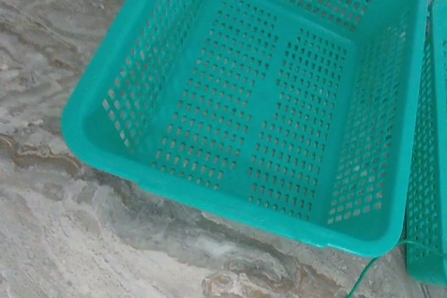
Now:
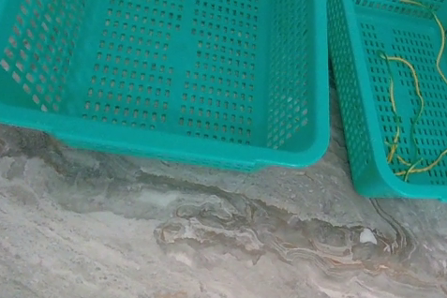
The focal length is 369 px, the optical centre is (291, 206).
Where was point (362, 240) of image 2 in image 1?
out of view
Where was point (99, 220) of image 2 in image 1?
[153, 260]
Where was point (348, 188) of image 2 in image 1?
[400, 269]
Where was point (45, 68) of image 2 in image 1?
[136, 104]
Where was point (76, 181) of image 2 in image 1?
[139, 215]
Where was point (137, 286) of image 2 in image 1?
out of view
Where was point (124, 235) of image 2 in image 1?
[173, 280]
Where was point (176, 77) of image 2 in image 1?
[253, 125]
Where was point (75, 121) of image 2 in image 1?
[160, 176]
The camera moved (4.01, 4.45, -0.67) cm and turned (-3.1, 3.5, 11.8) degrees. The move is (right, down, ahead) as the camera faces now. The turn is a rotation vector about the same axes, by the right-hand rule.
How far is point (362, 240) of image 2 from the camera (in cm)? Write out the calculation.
In image 1: out of view, so can't triangulate
Estimated depth ≈ 41.2 cm
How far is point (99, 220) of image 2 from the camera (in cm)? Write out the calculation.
In image 1: (153, 260)
Lens distortion: small
With the camera's turn undone = (153, 260) rotated by (3.1, -3.5, -11.8) degrees = (140, 271)
Parallax in y = 271 - 220 = 51 px
Pixels from centre = 271 - 206 = 65 px
Depth = (focal length × move down - pixels from centre × move ahead) / parallax = (369 × 4.45 - 65 × (-0.67)) / 51 = (1642.05 - (-43.55)) / 51 = 1685.6 / 51 = 33.1 cm
